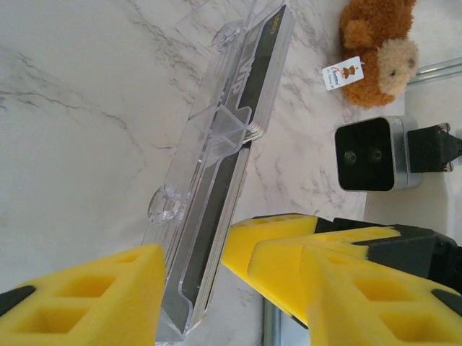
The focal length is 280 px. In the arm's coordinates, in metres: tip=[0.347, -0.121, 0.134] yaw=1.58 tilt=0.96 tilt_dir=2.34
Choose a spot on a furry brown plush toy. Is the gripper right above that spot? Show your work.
Furry brown plush toy: at (374, 25)
Where the gripper would land: (96, 227)
Error right in the picture ≈ 0.336 m
Error up in the picture ≈ 0.263 m
Picture right, in the arm's axes = (cos(yaw), sin(yaw)) = (cos(1.58), sin(1.58)) = (-0.009, 1.000)
Picture up, in the arm's axes = (-sin(yaw), cos(yaw)) = (-1.000, -0.009)
Move = error right × picture right + error up × picture up = 0.336 × (-0.009, 1.000) + 0.263 × (-1.000, -0.009) = (-0.266, 0.334) m
New position = tip + move = (0.347, -0.121) + (-0.266, 0.334) = (0.081, 0.213) m
Distance to move = √((-0.266)² + 0.334²) = 0.427 m
Lined up (within 0.02 m)? 0.427 ≥ 0.02, so no
